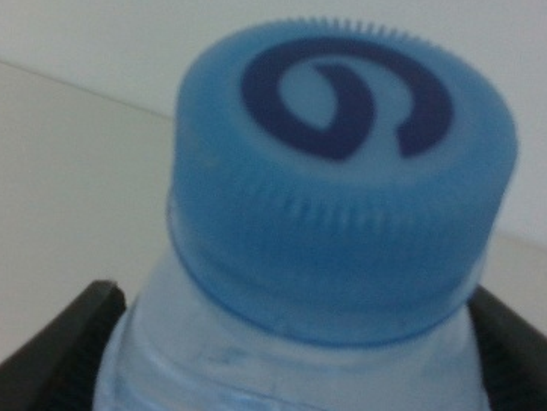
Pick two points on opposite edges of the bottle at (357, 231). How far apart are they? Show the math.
Real size ≈ 18.3 cm
Edges: (167, 211), (486, 245)
Size in pixels = √((486 − 167)² + (245 − 211)²) = 321 px
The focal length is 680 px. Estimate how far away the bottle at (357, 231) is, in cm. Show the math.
Distance from the camera = focal length × real size / size in pixels = 680 × 18.3 / 321 = 38.8 cm
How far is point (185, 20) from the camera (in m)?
0.413
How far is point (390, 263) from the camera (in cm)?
36.6
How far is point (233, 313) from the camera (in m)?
0.341
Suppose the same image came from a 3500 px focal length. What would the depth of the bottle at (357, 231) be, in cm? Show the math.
Distance from the camera = focal length × real size / size in pixels = 3500 × 18.3 / 321 = 199.5 cm
